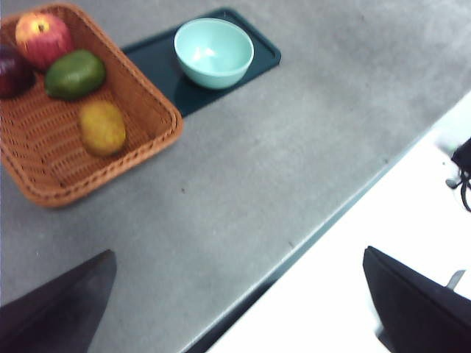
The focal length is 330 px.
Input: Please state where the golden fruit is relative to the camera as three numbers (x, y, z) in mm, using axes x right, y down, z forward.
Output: (-169, -59, 408)
